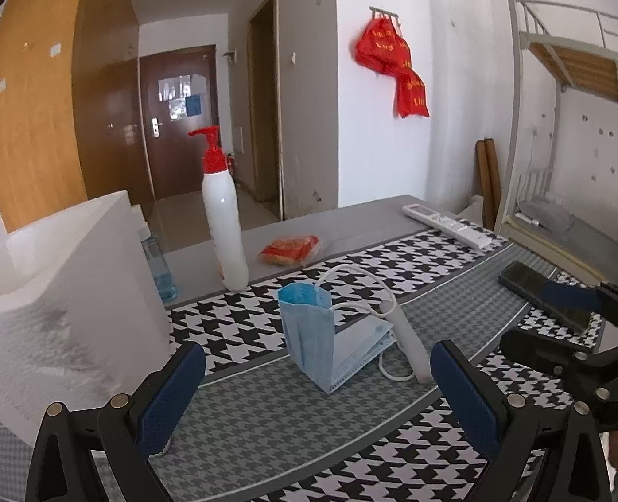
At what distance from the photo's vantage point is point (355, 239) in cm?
44.6

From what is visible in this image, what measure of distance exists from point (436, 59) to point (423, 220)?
1.562 m

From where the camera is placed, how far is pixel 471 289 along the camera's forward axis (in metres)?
0.314

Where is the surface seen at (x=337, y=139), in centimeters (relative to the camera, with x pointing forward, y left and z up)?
(131.6, -14.4, 57.1)

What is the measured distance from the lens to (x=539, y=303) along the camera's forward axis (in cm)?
26.1

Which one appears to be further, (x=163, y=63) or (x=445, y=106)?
(x=163, y=63)

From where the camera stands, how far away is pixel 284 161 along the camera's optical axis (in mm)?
2012

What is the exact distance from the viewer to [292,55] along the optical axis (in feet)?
4.771

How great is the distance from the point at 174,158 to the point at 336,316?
11.958ft

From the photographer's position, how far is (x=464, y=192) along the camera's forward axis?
197.9cm

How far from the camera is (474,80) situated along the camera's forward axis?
1514 mm

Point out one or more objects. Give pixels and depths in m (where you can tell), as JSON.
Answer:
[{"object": "blue face mask", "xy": [328, 344], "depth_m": 0.183}, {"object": "foam box", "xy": [62, 309]}]

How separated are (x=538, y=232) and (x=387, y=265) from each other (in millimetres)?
1288

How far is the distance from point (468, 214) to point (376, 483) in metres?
2.073

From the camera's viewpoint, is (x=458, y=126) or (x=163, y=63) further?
(x=163, y=63)

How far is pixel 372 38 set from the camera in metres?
1.017

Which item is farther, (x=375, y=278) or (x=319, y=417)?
(x=375, y=278)

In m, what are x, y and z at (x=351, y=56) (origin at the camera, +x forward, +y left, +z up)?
(1.113, -0.207, 0.986)
